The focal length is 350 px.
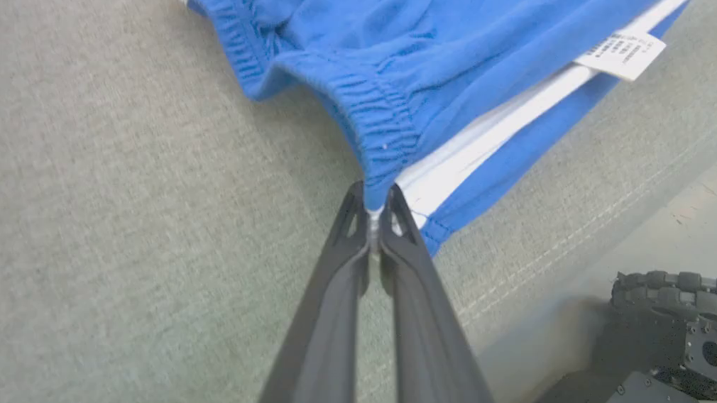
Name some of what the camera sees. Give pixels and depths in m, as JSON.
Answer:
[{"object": "label", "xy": [619, 53], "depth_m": 0.134}]

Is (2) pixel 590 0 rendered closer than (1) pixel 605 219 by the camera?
Yes

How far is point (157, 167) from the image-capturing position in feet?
0.496

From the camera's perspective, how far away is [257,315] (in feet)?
0.491

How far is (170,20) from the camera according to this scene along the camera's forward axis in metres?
0.168

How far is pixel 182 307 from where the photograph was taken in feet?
0.474

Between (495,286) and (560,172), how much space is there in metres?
0.074

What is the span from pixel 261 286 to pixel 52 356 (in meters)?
0.081

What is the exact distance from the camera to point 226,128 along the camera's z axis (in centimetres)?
15.9

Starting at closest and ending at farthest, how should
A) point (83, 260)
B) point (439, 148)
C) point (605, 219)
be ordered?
point (439, 148) < point (83, 260) < point (605, 219)

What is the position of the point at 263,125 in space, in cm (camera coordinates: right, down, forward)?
(-4.5, -3.6, 16.2)

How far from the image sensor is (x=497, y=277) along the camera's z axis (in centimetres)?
17.3

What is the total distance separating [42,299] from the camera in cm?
13.6

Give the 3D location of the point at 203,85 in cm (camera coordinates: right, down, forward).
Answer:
(-7.4, -5.6, 16.1)

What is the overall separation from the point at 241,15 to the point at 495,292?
17.4cm

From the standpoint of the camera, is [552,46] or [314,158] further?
[314,158]

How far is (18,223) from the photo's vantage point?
13.9cm

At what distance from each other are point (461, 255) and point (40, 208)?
7.30 inches
